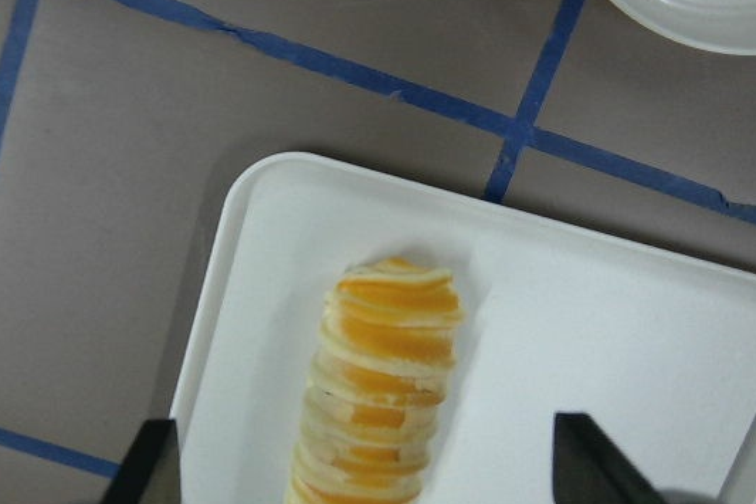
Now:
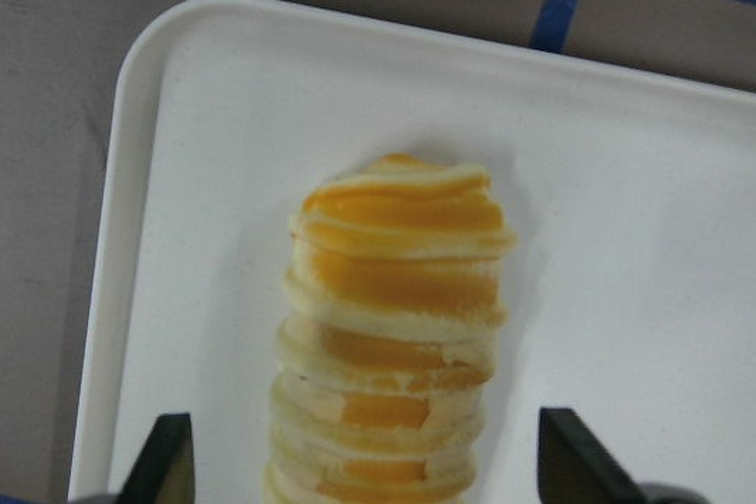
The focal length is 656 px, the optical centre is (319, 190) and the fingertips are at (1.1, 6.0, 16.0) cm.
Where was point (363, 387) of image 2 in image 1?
[366, 402]
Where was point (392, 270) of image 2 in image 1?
[389, 332]
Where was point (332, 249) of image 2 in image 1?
[354, 317]
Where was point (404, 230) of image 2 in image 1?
[399, 309]
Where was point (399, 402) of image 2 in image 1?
[387, 412]
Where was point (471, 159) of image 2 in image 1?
[442, 260]
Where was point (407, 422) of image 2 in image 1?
[391, 424]
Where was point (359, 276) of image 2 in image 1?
[369, 334]
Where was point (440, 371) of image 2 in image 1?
[413, 394]
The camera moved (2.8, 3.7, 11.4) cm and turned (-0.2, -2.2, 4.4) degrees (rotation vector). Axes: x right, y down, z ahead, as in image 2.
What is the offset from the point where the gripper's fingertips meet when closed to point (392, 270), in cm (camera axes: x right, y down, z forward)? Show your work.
In image 1: (389, 332)
Lens distortion: small
With the camera's turn undone = (389, 332) rotated by (0.2, 2.2, -4.4) degrees = (425, 324)
Shift in y = 324 - 270 = 54 px
Pixels from centre = 324 - 190 = 134 px
Depth = (focal length * move down - pixels from centre * move ahead) / shift = (656 * 3.7 - 134 * 11.4) / 54 = (2427.2 - 1527.6) / 54 = 899.6 / 54 = 16.7 cm
Right of the camera = (x - centre x) * depth / focal length = (392 - 319) * 16.7 / 656 = 1.9 cm
Down from the camera = (y - centre y) * depth / focal length = (270 - 190) * 16.7 / 656 = 2.0 cm
Offset = (right, down, depth) - fingertips = (1.9, 2.0, 16.7) - (1.1, 6.0, 16.0) = (0.8, -4.0, 0.7) cm
Between the fingers? no
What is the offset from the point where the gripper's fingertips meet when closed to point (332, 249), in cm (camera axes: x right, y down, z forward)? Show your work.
In image 1: (354, 317)
Lens distortion: small
With the camera's turn undone = (354, 317) rotated by (0.2, 2.2, -4.4) degrees = (389, 311)
Shift in y = 311 - 249 = 62 px
Pixels from centre = 311 - 190 = 121 px
Depth = (focal length * move down - pixels from centre * move ahead) / shift = (656 * 3.7 - 121 * 11.4) / 62 = (2427.2 - 1379.4) / 62 = 1047.8 / 62 = 16.9 cm
Right of the camera = (x - centre x) * depth / focal length = (332 - 319) * 16.9 / 656 = 0.3 cm
Down from the camera = (y - centre y) * depth / focal length = (249 - 190) * 16.9 / 656 = 1.5 cm
Offset = (right, down, depth) - fingertips = (0.3, 1.5, 16.9) - (1.1, 6.0, 16.0) = (-0.8, -4.5, 0.9) cm
Between the fingers? no
